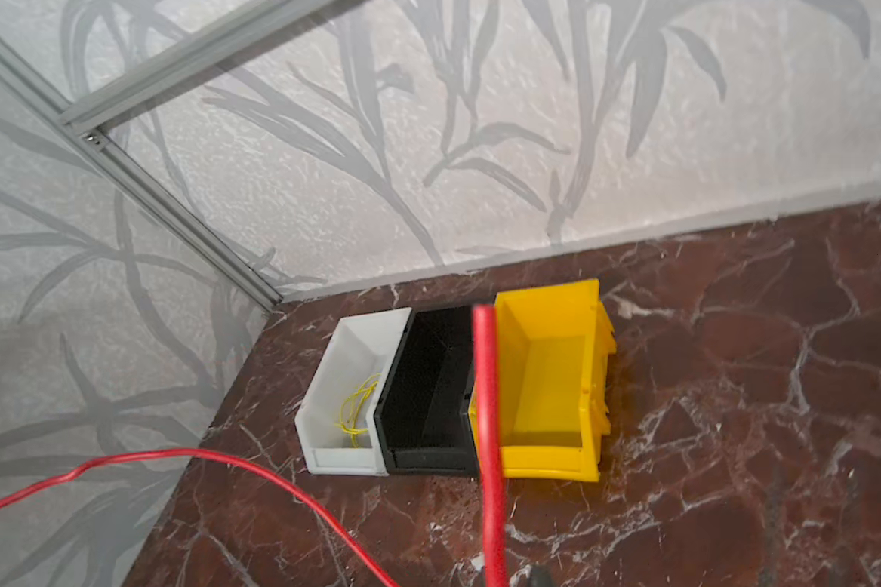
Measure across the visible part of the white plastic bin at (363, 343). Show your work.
Real span ≈ 19.0 cm
Edge pixels: (336, 474), (360, 315)
Apparent span = √((360 - 336)² + (474 - 315)²) = 161 px
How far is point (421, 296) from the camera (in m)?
0.779
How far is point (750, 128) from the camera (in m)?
0.553
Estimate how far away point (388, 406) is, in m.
0.562
